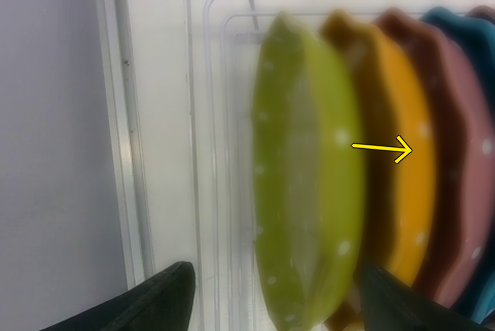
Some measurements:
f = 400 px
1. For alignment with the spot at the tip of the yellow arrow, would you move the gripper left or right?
right
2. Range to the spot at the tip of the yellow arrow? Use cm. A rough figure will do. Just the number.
16
